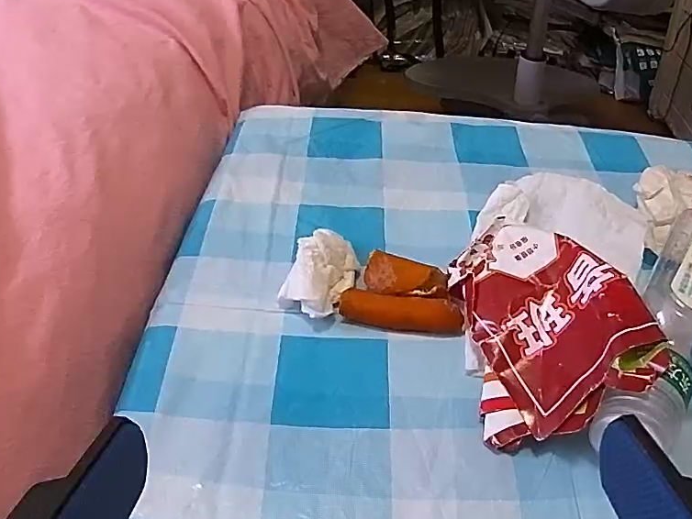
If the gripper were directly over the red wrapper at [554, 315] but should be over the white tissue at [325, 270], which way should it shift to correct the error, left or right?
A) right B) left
B
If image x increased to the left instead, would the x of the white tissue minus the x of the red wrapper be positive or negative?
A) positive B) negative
A
